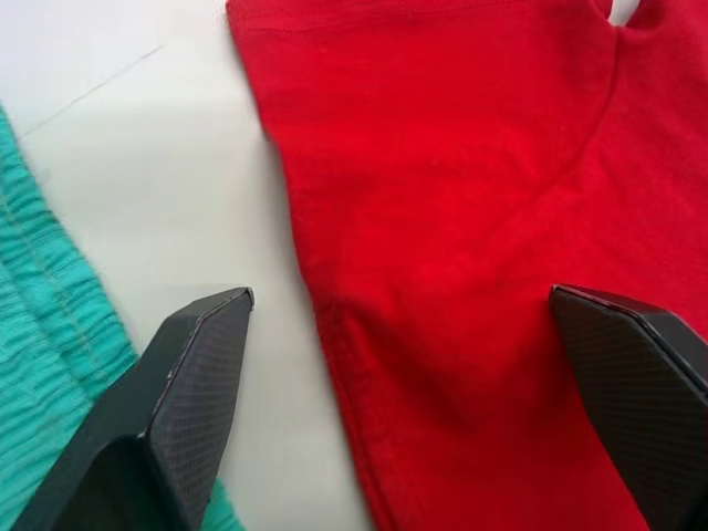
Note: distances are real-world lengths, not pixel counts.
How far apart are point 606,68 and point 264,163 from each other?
99 millimetres

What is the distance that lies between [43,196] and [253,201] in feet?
0.16

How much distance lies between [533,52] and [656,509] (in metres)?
0.11

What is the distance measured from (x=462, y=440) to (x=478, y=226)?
0.05m

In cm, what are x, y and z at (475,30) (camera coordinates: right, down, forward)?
(3.6, -7.0, 12.9)

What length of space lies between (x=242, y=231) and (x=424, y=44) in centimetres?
7.7

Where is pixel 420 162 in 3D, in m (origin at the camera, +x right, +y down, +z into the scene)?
(0.016, -0.025, 0.107)

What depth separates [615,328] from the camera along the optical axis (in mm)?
74

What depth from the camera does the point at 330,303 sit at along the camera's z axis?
93 millimetres

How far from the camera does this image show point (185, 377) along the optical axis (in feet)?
0.21

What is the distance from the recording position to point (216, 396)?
7.5 centimetres

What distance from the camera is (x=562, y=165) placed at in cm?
11.3

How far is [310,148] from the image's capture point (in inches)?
4.18

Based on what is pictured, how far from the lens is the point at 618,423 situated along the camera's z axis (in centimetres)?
7.4

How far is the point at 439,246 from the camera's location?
99 millimetres

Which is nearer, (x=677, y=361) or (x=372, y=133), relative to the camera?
(x=677, y=361)

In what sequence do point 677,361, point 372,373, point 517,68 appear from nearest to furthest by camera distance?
point 677,361, point 372,373, point 517,68

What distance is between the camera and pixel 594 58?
0.12 meters

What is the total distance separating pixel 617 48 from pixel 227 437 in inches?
5.59

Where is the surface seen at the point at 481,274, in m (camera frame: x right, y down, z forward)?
(0.029, 0.002, 0.097)

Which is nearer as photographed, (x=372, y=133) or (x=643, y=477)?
(x=643, y=477)

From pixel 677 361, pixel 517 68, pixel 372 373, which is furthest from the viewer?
pixel 517 68

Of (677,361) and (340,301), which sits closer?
(677,361)
